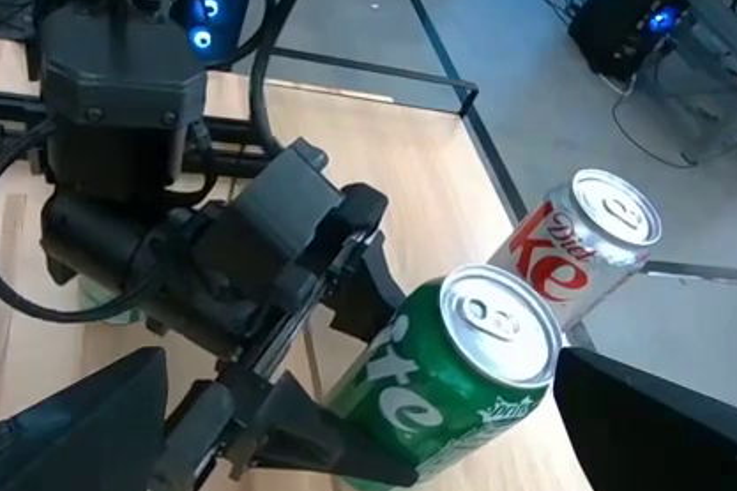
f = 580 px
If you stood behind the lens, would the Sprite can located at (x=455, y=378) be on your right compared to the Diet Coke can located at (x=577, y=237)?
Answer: No
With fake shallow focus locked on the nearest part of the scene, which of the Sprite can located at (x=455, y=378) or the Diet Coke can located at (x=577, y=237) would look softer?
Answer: The Diet Coke can
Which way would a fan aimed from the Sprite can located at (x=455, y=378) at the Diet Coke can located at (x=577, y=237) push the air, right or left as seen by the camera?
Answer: Right
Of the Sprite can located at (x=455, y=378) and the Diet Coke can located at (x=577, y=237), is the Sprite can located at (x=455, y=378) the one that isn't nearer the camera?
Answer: No
